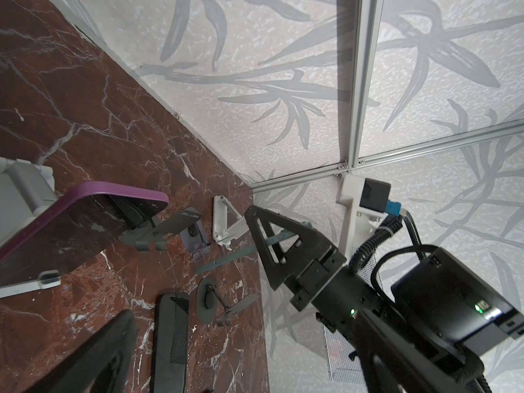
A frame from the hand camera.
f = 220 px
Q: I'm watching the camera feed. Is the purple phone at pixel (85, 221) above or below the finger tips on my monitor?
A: Above.
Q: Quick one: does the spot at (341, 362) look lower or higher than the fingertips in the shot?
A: Lower.
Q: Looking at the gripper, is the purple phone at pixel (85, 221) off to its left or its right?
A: Left.
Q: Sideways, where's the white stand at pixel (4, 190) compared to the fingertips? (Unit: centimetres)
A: Left 21.0 centimetres.
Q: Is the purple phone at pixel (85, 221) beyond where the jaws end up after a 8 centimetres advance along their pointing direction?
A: Nope.
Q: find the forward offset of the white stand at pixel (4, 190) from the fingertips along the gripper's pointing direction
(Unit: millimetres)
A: 117 millimetres.
